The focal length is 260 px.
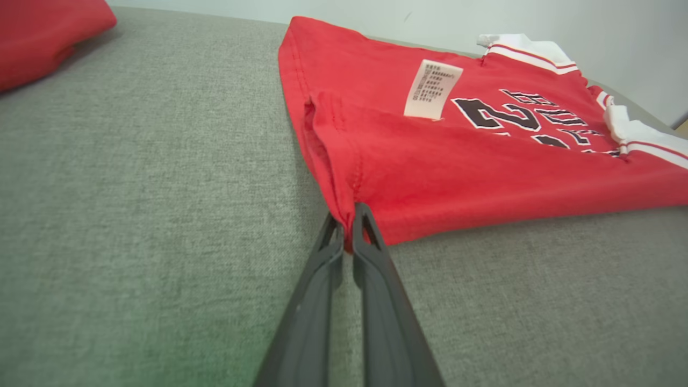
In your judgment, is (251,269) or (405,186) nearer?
(251,269)

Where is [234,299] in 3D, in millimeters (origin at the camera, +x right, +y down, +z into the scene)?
(-41, 42, 97)

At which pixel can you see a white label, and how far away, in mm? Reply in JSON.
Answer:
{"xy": [431, 88], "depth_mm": 152}

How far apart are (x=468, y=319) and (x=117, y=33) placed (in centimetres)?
30.4

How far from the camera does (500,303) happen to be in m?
0.119

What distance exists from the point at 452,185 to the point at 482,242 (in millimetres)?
34

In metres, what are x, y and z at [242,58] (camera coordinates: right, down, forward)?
(-0.078, -0.099, 0.202)

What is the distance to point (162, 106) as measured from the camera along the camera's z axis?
0.484 feet

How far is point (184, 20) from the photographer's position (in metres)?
0.240

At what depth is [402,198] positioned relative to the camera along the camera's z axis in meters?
0.130

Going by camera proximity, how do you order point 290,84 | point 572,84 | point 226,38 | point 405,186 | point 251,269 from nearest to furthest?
point 251,269 < point 405,186 < point 290,84 < point 226,38 < point 572,84

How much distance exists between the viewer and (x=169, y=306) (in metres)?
0.091

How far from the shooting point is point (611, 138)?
240 mm

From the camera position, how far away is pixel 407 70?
8.84 inches

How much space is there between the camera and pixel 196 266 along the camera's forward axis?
100 millimetres

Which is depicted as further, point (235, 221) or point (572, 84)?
point (572, 84)

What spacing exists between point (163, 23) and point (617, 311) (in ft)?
1.266
